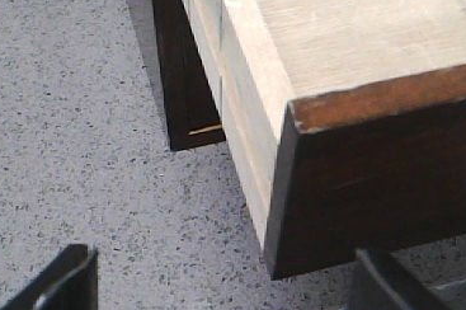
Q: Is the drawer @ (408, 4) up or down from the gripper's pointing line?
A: up
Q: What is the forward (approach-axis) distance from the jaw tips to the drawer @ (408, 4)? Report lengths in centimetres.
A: 16.5 cm
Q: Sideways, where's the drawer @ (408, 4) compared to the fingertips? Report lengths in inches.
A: 3.1 in right
